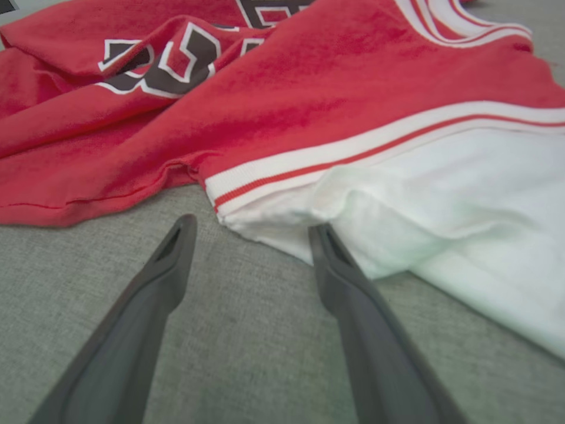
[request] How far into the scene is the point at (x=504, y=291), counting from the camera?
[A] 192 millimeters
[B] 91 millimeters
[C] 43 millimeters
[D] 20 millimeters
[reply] B
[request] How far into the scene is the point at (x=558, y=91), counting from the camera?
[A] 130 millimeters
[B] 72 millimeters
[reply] A
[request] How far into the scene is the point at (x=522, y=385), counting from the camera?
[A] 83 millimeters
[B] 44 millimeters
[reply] A
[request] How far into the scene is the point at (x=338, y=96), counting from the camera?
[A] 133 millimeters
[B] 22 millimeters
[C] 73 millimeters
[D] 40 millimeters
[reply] A
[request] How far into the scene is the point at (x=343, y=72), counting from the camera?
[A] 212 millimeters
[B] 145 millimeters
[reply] B
